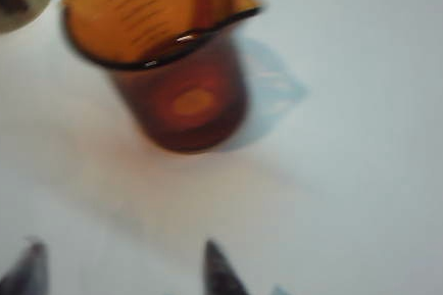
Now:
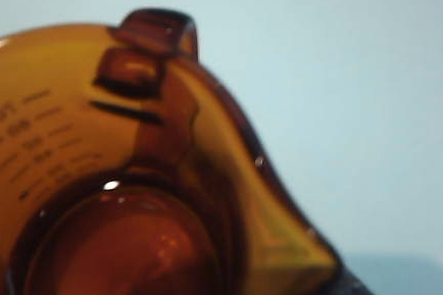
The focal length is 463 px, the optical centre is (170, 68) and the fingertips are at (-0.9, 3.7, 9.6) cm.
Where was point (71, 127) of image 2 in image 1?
[156, 1]
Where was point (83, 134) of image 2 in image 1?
[161, 7]
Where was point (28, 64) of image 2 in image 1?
out of view
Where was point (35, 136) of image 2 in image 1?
[140, 4]
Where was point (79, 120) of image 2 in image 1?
out of view
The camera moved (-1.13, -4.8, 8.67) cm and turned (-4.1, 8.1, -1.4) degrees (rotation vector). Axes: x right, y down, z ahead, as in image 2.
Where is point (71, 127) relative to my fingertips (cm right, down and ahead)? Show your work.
Same point in image 1: (156, 1)
Lens distortion: small
Corrected for the turn = (156, 1) rotated by (4.1, -8.1, 1.4) degrees = (91, -36)
Shift in y = -36 - 127 = -163 px
Pixels from centre = -36 - 68 = -104 px
Depth = (focal length * move down - pixels from centre * move ahead) / shift = (463 * (-4.8) - (-104) * 8.67) / (-163) = (-2222.4 - (-901.68)) / (-163) = -1320.72 / (-163) = 8.1 cm
Right of the camera = (x - centre x) * depth / focal length = (71 - 170) * 8.1 / 463 = -1.7 cm
Down from the camera = (y - centre y) * depth / focal length = (127 - 68) * 8.1 / 463 = 1.0 cm
Offset = (right, down, depth) - fingertips = (-1.7, 1.0, 8.1) - (-0.9, 3.7, 9.6) = (-0.8, -2.7, -1.5) cm
Between the fingers? no
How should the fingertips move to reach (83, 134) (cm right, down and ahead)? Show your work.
Same point in image 1: (161, 7)
Lens distortion: small
Corrected for the turn = (161, 7) rotated by (4.1, -8.1, 1.4) degrees = (96, -29)
Shift in y = -29 - 134 = -163 px
Pixels from centre = -29 - 68 = -97 px
Depth = (focal length * move down - pixels from centre * move ahead) / shift = (463 * (-4.8) - (-97) * 8.67) / (-163) = (-2222.4 - (-840.99)) / (-163) = -1381.41 / (-163) = 8.5 cm
Right of the camera = (x - centre x) * depth / focal length = (83 - 170) * 8.5 / 463 = -1.6 cm
Down from the camera = (y - centre y) * depth / focal length = (134 - 68) * 8.5 / 463 = 1.2 cm
Offset = (right, down, depth) - fingertips = (-1.6, 1.2, 8.5) - (-0.9, 3.7, 9.6) = (-0.7, -2.5, -1.1) cm
Between the fingers? no
